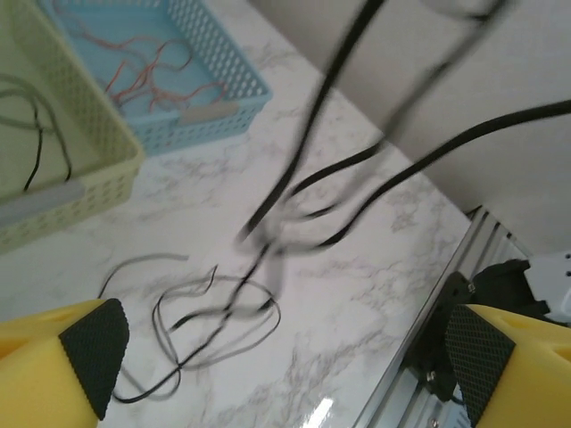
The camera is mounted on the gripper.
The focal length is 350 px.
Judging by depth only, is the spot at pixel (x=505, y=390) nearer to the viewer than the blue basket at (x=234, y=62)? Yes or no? Yes.
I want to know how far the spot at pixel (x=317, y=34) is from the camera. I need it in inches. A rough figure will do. 29in.
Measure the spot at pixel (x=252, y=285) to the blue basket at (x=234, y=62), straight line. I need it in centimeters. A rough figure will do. 32cm.
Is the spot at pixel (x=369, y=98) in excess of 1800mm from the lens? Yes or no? No.
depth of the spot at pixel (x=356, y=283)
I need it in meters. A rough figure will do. 0.46m.
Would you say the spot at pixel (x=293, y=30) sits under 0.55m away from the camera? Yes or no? No.
